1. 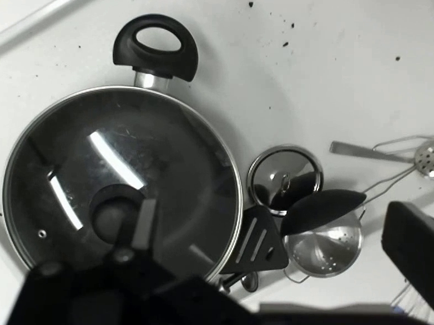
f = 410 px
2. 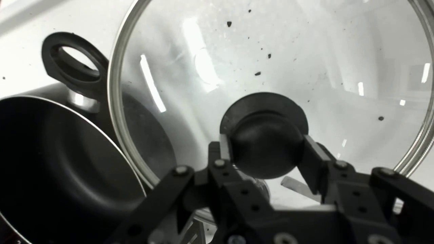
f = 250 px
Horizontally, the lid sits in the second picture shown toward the right.
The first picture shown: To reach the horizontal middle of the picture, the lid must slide right.
